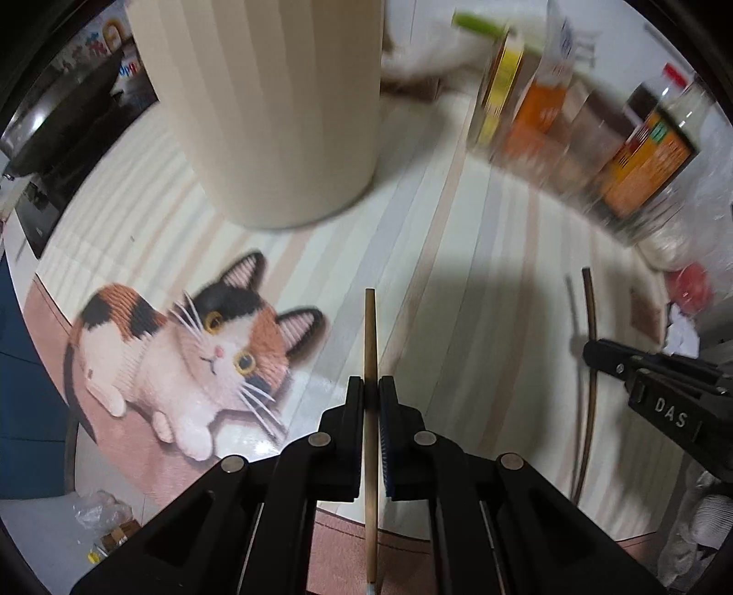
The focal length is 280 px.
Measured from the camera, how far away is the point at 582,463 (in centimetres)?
15.6

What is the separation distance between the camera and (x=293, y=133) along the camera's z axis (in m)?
0.12

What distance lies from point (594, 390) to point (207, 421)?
0.30 metres

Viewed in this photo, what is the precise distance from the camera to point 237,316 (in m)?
0.18

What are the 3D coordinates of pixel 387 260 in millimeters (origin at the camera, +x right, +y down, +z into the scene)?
(14, -37, 202)

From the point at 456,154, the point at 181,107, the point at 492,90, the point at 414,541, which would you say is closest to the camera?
the point at 181,107

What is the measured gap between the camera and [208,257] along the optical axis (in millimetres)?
198

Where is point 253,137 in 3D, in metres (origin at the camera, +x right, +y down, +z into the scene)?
(-0.061, -0.092, 0.119)

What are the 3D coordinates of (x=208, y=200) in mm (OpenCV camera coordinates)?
(-150, -103, 216)

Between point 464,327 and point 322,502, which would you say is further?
point 464,327

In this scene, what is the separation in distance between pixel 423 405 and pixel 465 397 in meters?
0.03

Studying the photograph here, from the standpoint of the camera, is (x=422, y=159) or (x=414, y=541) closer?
(x=414, y=541)

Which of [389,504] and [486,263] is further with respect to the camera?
[486,263]

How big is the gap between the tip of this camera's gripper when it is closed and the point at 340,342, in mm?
57

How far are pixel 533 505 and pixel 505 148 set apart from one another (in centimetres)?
28.1

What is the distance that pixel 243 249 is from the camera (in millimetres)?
201

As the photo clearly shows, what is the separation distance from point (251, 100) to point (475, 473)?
6.79 inches

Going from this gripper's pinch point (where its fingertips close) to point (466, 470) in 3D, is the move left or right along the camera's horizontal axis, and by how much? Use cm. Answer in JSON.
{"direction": "right", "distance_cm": 2.6}

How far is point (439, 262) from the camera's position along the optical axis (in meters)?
0.20

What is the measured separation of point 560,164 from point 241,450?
1.182ft

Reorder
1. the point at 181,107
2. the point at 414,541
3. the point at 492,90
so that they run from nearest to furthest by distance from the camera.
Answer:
the point at 181,107 → the point at 414,541 → the point at 492,90

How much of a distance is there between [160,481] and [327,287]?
0.679 feet

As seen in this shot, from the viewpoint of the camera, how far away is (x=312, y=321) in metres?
0.19

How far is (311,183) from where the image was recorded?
167mm

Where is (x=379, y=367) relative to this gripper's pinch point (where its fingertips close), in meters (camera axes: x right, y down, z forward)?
(0.007, 0.002, 0.048)

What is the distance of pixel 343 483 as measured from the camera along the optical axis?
6.5 cm

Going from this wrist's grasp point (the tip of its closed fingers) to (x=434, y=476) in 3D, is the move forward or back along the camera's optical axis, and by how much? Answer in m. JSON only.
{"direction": "back", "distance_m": 0.067}
